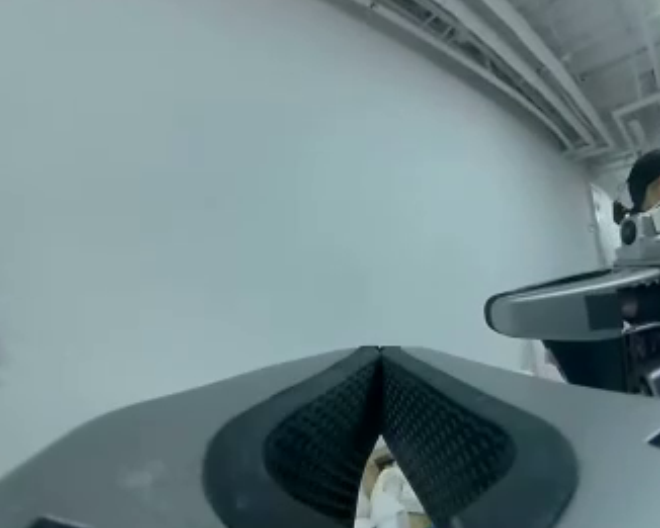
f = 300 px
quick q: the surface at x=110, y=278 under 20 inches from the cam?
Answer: no
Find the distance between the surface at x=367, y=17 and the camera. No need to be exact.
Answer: 45 inches
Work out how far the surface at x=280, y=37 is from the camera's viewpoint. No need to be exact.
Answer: 37 inches
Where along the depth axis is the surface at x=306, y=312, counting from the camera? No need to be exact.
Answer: 37 inches
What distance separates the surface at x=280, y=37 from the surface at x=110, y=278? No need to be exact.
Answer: 38 inches
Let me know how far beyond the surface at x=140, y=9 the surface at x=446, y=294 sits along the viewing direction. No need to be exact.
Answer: 23 inches
